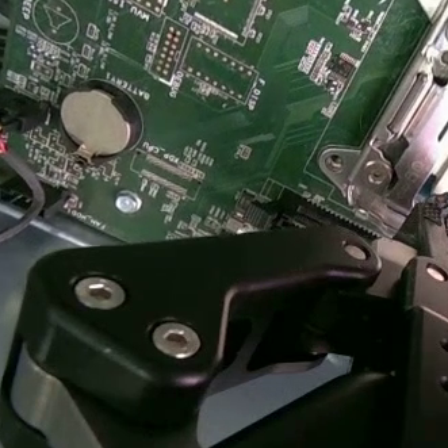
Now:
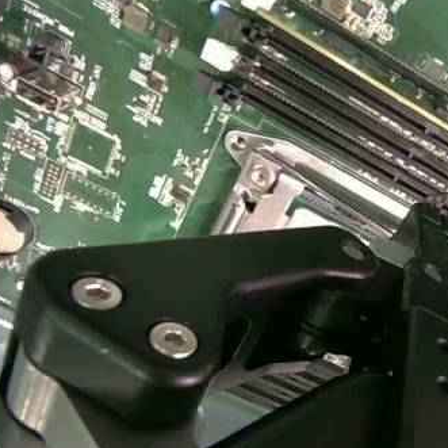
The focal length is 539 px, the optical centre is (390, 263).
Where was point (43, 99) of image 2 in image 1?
out of view
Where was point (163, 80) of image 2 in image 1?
out of view
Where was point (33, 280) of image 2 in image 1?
on the gripper
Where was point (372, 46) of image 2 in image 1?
out of view
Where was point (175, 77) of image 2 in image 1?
out of view
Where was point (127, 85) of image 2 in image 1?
out of view
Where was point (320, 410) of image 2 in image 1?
on the gripper
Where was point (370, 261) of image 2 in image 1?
on the gripper
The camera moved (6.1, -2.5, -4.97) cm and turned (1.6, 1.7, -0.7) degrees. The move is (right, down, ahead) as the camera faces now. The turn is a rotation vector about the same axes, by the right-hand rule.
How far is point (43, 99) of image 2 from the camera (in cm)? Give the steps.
Match in image 1: out of view, so can't triangulate
Depth ≈ 17.1 cm
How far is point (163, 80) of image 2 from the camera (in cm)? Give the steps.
Match in image 1: out of view, so can't triangulate
Depth ≈ 17.9 cm
